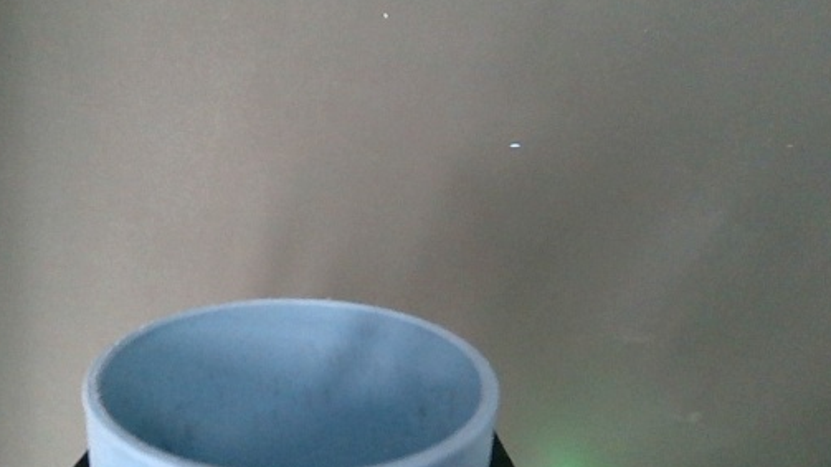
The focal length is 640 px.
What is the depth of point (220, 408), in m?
0.155
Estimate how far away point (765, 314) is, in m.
0.624
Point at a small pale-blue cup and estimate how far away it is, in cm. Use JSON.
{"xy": [289, 449], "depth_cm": 15.8}
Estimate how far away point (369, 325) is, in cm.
15.5
